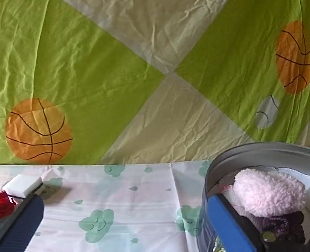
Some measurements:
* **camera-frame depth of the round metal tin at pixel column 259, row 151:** 301 mm
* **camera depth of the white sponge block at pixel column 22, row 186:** 251 mm
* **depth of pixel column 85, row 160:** 374 mm
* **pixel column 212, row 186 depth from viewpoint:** 266 mm
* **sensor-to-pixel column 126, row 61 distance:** 298 mm
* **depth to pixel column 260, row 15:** 307 mm
